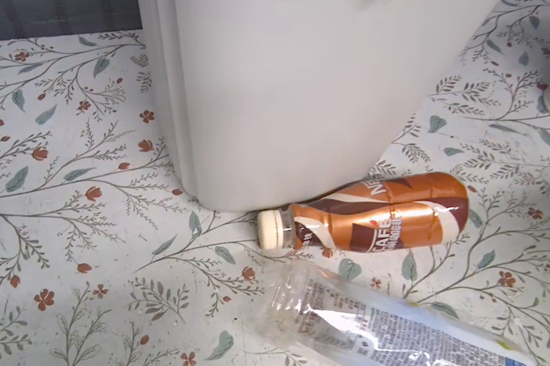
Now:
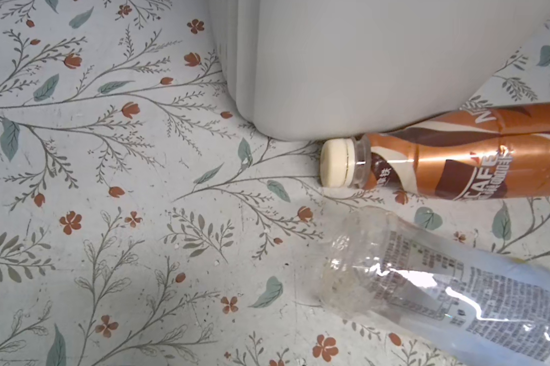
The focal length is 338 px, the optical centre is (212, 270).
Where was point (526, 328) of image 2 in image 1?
[413, 356]
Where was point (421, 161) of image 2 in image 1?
[334, 226]
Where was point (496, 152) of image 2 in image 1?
[389, 217]
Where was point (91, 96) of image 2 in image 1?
[58, 184]
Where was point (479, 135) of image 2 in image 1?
[374, 204]
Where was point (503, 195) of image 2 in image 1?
[403, 246]
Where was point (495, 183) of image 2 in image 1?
[393, 240]
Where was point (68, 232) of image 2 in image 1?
[42, 308]
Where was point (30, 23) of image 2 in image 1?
[0, 122]
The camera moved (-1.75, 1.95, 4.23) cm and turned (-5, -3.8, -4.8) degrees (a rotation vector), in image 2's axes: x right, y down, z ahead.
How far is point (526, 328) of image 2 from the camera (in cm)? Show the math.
Same point in image 1: (413, 356)
Lens distortion: small, but non-square pixels can throw off triangulation
Depth ≈ 17.1 cm
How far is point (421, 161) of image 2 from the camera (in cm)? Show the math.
Same point in image 1: (334, 226)
Lens distortion: small, but non-square pixels can throw off triangulation
Depth ≈ 22.6 cm
